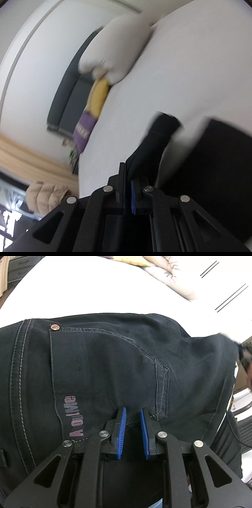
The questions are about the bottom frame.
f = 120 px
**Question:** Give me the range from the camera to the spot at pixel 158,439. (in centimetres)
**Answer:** 7.2 centimetres

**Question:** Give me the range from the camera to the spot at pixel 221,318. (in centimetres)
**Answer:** 168.1 centimetres

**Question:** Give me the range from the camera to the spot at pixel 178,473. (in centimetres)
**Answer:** 4.2 centimetres

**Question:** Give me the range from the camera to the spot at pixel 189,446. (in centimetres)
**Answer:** 6.5 centimetres

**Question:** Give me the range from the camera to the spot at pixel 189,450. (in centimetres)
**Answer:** 6.2 centimetres

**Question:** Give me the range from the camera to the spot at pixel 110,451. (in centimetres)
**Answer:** 6.6 centimetres

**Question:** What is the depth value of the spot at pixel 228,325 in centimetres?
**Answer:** 162.8 centimetres

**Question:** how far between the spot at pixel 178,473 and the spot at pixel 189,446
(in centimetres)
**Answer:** 2.9 centimetres

